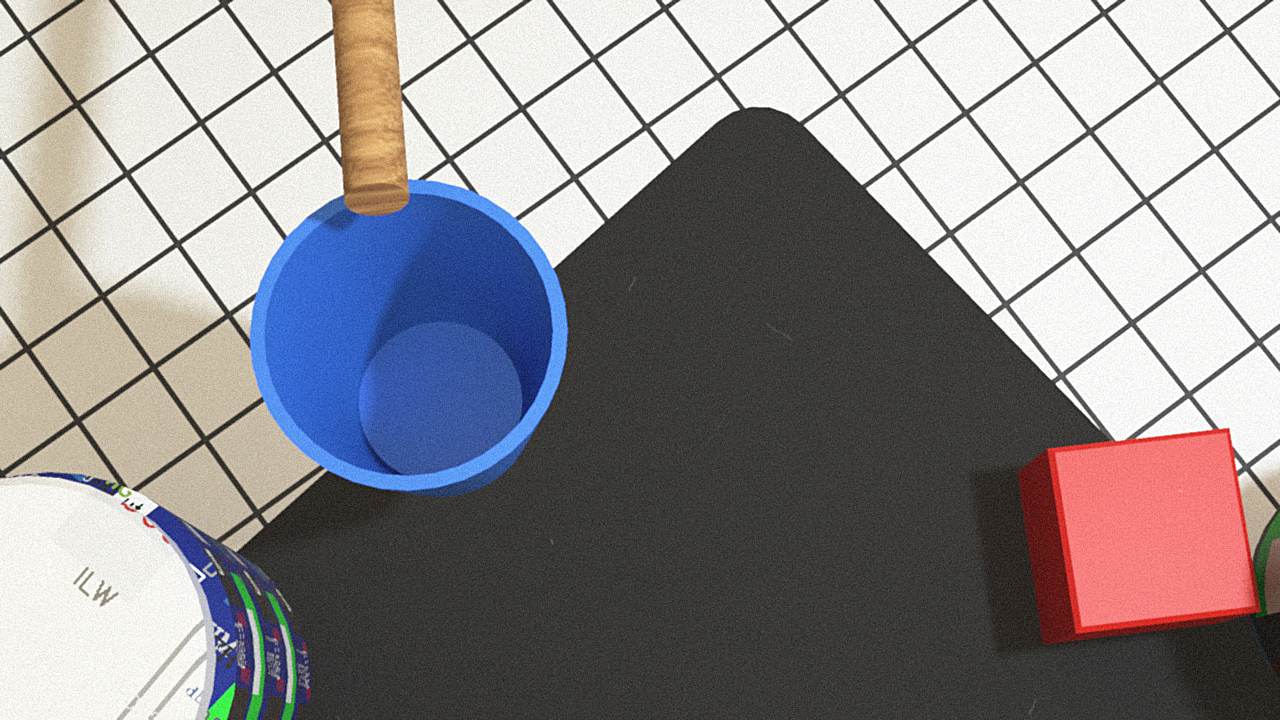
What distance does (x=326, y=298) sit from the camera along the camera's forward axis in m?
0.502

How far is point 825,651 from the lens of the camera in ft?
2.008

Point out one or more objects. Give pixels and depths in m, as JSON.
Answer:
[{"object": "cube", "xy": [1137, 536], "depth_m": 0.571}]

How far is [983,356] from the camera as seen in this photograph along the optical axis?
24.71 inches

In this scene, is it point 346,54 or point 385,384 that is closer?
point 346,54

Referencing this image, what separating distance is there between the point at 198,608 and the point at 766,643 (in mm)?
193

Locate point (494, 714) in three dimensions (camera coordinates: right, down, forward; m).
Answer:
(-0.039, 0.095, 0.608)

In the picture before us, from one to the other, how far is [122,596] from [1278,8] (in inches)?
14.68

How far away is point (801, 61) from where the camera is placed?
2.111 ft

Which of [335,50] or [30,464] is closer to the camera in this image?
[335,50]

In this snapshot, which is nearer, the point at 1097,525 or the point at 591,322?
the point at 1097,525

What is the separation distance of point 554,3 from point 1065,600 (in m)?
0.222

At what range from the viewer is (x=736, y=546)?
2.025 feet

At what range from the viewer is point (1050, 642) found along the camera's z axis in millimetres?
605

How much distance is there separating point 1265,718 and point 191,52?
35.0 cm

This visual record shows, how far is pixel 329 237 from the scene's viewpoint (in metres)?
0.479

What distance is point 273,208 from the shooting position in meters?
0.634

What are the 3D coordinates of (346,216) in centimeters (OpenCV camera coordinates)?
(-6.2, -3.0, 47.5)
